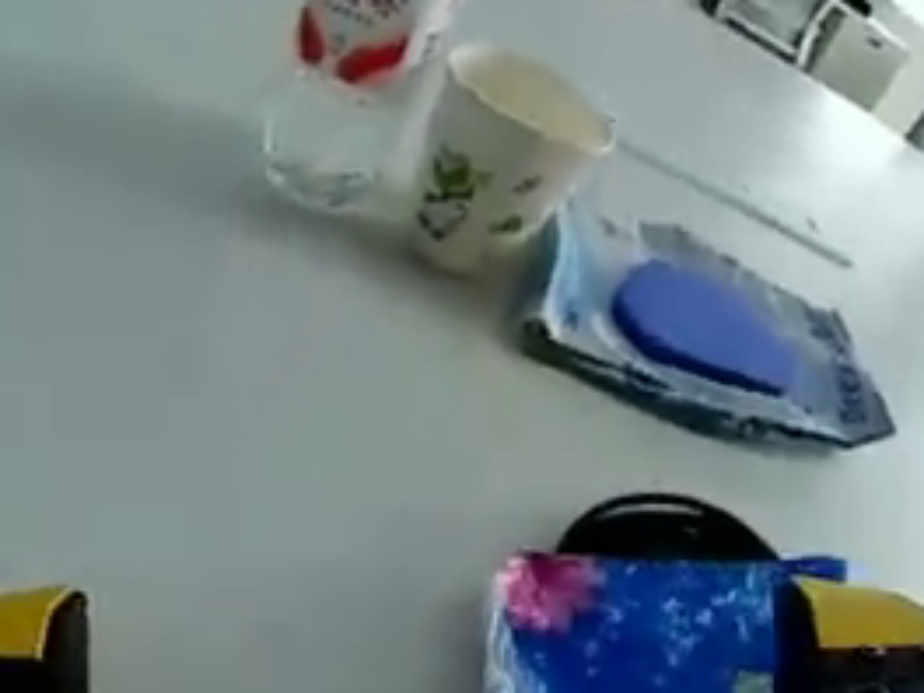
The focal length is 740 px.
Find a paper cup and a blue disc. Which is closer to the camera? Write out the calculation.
Paper cup: at (516, 138), depth: about 27.2 cm
Blue disc: at (684, 316), depth: about 34.5 cm
Comparison: 27.2 < 34.5
Closer to the camera: paper cup
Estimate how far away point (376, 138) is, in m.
0.296
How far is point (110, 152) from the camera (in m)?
0.296
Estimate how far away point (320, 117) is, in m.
0.289
